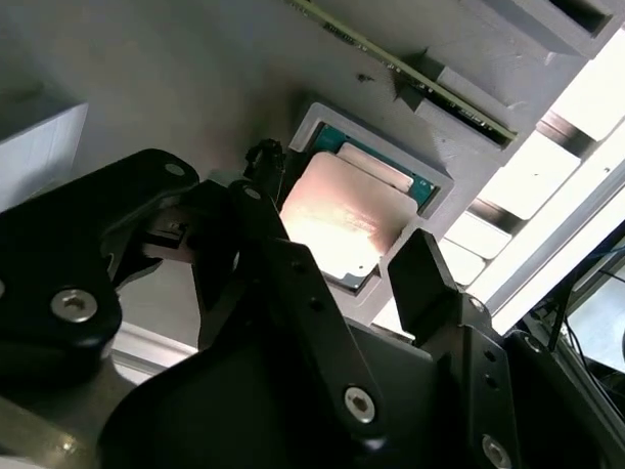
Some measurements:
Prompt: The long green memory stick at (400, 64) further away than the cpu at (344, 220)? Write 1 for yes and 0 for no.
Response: 0

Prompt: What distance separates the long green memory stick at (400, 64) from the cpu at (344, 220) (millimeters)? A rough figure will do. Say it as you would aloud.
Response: Fifty-six millimetres.

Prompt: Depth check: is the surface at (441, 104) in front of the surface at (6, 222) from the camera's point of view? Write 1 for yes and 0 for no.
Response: 0

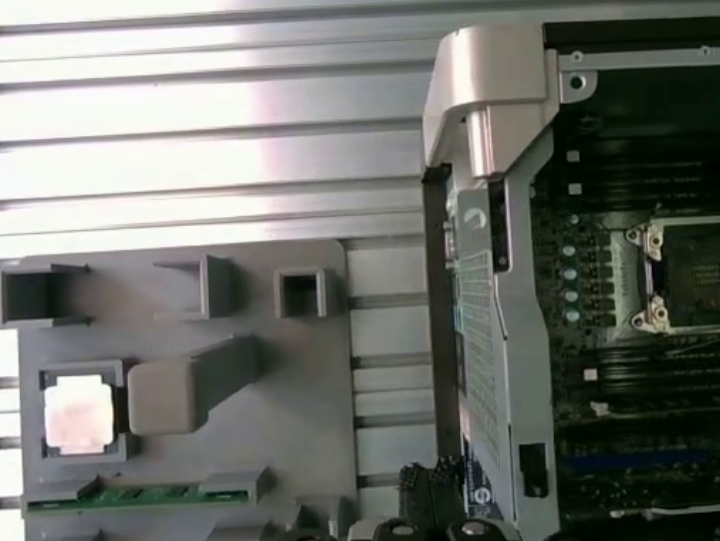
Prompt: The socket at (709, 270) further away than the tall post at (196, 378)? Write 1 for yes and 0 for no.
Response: 1

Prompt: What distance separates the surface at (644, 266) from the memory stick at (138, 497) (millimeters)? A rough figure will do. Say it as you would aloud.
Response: Three hundred fifty-two millimetres.

